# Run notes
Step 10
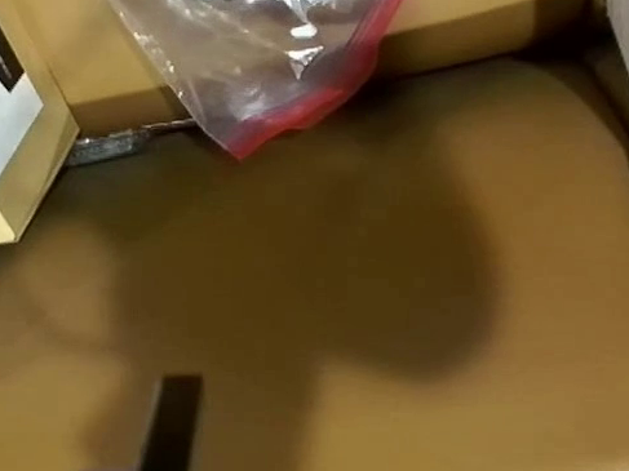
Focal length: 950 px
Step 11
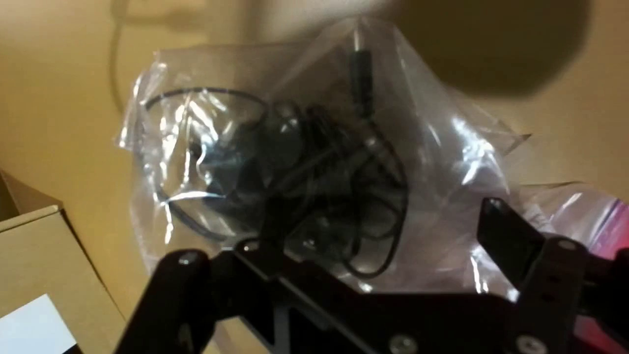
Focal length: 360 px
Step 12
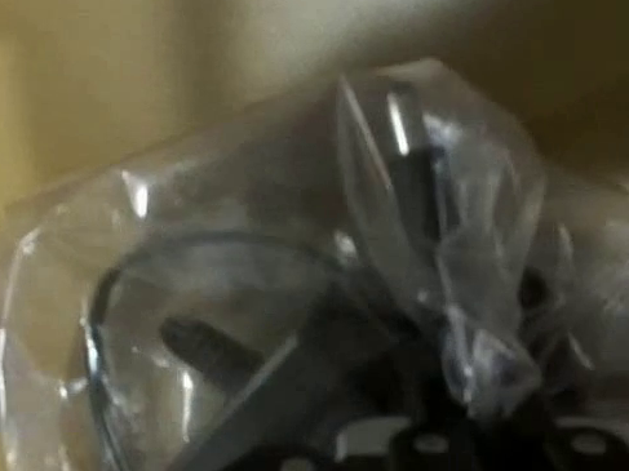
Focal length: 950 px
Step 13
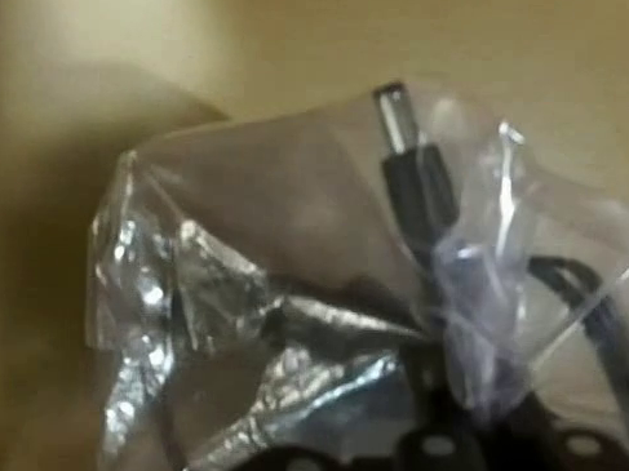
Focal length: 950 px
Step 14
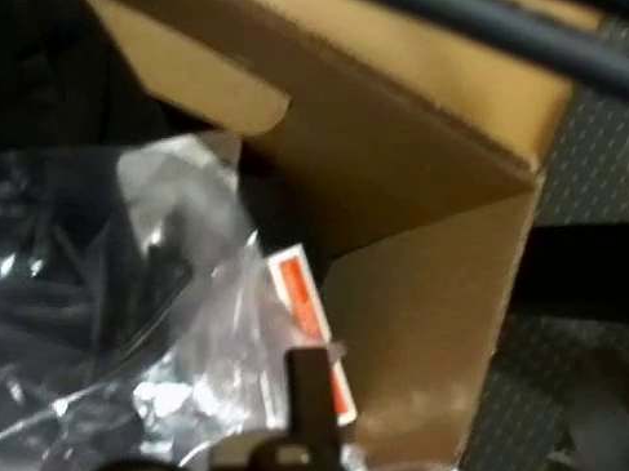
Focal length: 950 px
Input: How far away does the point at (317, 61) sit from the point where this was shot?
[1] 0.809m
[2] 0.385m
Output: 2
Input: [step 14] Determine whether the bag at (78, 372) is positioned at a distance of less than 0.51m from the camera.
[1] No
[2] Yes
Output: 2
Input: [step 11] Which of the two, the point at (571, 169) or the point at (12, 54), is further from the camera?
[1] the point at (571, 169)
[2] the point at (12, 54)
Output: 2
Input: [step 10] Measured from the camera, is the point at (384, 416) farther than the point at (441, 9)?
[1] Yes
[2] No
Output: 2
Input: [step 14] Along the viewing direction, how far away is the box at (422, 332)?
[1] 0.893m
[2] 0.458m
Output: 2
